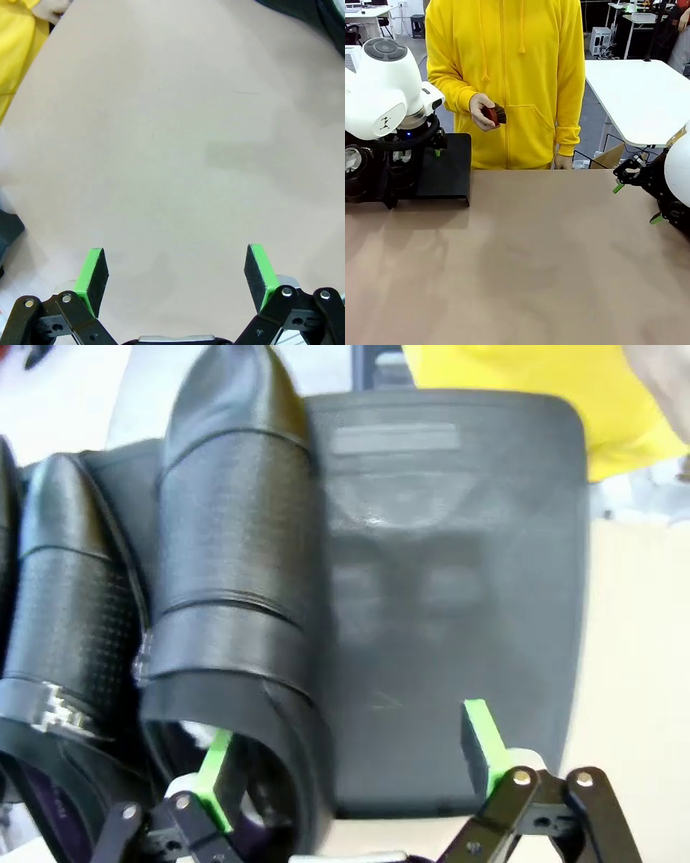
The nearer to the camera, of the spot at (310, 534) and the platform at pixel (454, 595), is the spot at (310, 534).
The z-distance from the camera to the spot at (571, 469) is 17.5 centimeters.
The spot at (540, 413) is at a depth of 17.0 centimeters.
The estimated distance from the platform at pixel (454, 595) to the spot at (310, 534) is 8.3 centimeters.
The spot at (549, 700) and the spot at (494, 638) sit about 5.5 centimeters from each other.
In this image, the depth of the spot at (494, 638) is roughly 20.3 centimeters.
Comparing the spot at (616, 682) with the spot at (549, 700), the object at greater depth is the spot at (616, 682).
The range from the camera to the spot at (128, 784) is 17.8 centimeters.
